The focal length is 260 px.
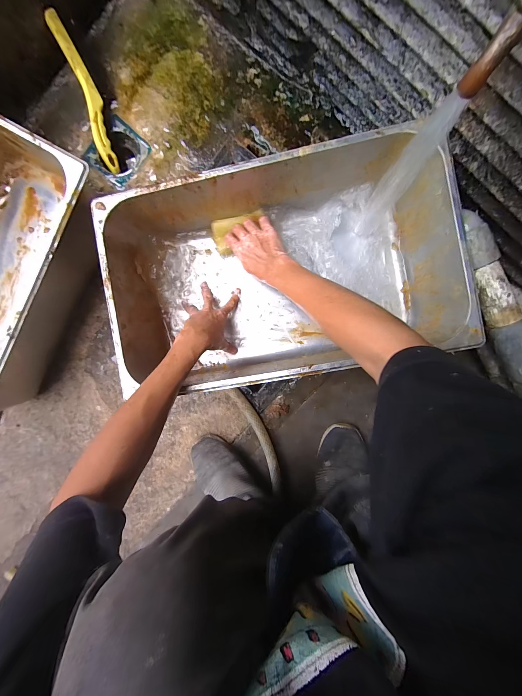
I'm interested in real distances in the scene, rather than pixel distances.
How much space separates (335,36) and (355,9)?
1.79 inches

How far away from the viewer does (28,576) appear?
7.59 inches

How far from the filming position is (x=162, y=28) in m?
0.491

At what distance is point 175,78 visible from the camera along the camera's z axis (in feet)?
1.646

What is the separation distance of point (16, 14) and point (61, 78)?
3.31 inches

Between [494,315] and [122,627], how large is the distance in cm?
52.8

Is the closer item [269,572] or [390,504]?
[390,504]

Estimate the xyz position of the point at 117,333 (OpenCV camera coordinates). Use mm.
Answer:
(-223, -22, 395)

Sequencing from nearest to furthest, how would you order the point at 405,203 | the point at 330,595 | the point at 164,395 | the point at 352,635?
the point at 352,635 < the point at 330,595 < the point at 164,395 < the point at 405,203

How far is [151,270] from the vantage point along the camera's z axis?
0.492 m

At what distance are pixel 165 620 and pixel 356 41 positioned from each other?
0.650m

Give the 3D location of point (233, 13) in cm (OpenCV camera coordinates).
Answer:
(-4.8, -58.5, 44.7)

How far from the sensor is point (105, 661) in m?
0.139

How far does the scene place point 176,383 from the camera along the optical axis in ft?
1.125

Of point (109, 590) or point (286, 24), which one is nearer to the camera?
point (109, 590)

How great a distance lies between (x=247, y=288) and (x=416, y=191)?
32.4 cm

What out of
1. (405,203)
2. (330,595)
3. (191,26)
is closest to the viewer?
(330,595)

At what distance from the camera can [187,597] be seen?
16.4cm

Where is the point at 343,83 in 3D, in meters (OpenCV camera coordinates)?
(0.134, -0.430, 0.415)

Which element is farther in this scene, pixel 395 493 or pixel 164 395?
pixel 164 395

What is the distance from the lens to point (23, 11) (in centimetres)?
42.9

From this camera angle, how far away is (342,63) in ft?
1.283

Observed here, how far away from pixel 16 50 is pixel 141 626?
2.733ft
